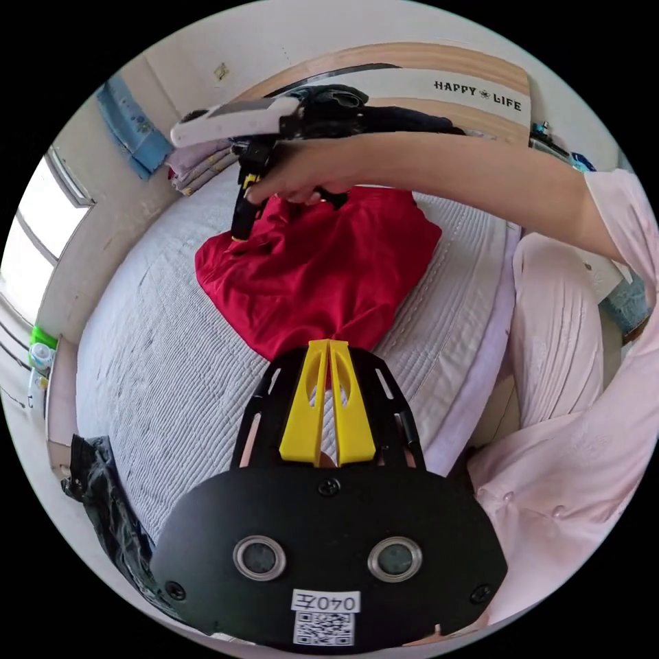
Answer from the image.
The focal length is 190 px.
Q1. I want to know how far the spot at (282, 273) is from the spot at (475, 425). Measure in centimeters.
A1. They're about 38.8 cm apart.

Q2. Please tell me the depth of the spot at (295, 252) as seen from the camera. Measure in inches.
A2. The depth is 13.3 in.

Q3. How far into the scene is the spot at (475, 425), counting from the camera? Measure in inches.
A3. Around 8.2 in.

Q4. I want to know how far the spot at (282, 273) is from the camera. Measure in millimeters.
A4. It's 322 mm away.

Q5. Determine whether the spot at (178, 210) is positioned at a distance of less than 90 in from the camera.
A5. Yep.

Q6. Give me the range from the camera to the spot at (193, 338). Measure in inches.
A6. Estimated at 14.8 in.

